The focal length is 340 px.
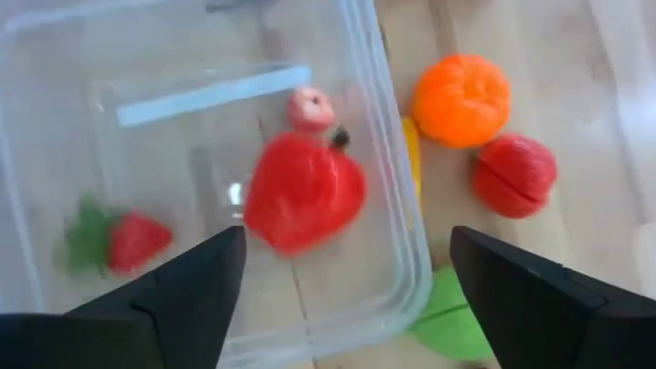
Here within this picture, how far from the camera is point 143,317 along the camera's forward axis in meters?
0.054

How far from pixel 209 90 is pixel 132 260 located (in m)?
0.107

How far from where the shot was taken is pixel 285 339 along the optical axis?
199 mm

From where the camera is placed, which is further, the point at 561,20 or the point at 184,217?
the point at 561,20

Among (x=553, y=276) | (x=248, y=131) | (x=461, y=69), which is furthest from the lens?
(x=248, y=131)

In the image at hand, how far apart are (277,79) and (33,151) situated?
145 millimetres

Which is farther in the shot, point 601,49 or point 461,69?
point 601,49

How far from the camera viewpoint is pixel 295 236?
0.521 feet

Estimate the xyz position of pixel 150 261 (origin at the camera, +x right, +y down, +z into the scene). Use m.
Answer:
(-0.103, 0.044, 0.193)

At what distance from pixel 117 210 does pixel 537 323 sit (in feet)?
0.677

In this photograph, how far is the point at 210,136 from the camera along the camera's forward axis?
0.654 ft

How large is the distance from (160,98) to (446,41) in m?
0.181

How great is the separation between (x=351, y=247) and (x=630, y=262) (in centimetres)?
18.8

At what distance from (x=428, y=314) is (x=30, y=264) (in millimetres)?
221

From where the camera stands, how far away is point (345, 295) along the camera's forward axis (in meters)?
0.204

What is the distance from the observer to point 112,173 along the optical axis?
19.3cm

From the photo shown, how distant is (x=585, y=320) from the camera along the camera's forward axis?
0.061 meters

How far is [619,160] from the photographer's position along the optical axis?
0.224 m

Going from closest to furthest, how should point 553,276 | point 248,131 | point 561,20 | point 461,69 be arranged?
point 553,276, point 461,69, point 248,131, point 561,20

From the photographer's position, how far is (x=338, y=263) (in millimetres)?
204

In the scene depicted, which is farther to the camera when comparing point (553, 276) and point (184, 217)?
point (184, 217)

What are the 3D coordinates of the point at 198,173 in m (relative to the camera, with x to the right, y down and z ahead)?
(-0.076, -0.006, 0.198)

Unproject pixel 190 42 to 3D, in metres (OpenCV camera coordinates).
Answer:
(-0.082, -0.085, 0.200)
